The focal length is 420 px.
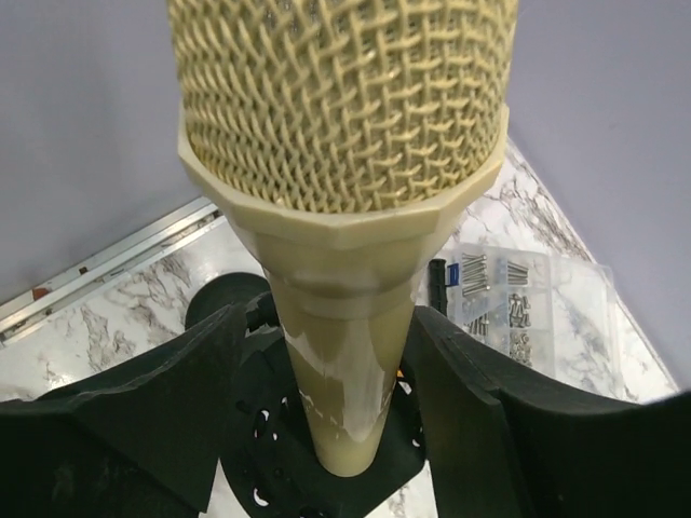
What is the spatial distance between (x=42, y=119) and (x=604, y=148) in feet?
1.864

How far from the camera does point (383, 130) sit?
6.1cm

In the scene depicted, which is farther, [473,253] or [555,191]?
[555,191]

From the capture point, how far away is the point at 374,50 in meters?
0.056

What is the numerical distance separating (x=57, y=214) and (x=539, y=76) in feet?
1.807

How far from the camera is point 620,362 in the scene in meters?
0.594

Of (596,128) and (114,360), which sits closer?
(114,360)

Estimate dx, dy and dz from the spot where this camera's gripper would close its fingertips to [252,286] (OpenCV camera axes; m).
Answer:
(-0.096, 0.005, 0.300)

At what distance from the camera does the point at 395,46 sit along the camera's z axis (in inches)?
2.18

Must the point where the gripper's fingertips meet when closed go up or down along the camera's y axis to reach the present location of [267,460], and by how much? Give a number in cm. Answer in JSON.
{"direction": "down", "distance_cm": 6.4}

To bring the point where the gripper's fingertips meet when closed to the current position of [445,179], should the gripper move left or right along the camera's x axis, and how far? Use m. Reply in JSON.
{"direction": "right", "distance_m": 0.023}

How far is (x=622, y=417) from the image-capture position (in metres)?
0.042

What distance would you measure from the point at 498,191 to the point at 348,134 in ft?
1.868

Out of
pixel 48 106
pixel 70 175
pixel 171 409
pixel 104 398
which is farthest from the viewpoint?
pixel 70 175

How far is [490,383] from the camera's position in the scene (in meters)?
0.081

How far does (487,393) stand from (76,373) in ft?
1.435

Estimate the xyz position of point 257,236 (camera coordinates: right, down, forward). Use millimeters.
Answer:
(-16, -5, 76)

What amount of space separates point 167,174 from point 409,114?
376 millimetres

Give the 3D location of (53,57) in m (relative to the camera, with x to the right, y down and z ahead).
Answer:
(-0.143, -0.100, 0.202)

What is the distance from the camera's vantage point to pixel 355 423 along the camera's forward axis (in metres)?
0.148

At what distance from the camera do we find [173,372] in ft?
0.291

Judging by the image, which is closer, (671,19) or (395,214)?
(395,214)

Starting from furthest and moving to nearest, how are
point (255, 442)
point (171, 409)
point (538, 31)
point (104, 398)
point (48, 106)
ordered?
point (538, 31) → point (48, 106) → point (255, 442) → point (171, 409) → point (104, 398)

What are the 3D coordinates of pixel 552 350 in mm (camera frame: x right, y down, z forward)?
(273, 115, 562)

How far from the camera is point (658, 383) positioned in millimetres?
608

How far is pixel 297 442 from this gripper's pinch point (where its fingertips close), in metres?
0.072

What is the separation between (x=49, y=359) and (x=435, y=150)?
17.88 inches
